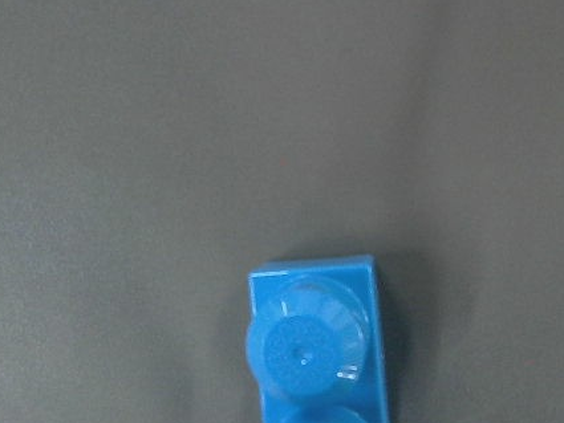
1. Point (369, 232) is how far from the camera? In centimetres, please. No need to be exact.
17 centimetres
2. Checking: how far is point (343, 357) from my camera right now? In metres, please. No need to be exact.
0.14 metres
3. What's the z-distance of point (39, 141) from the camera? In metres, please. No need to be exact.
0.19 metres
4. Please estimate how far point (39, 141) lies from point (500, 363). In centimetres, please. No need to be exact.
15 centimetres
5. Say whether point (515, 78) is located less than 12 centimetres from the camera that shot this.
no
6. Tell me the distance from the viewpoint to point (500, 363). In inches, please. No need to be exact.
7 inches
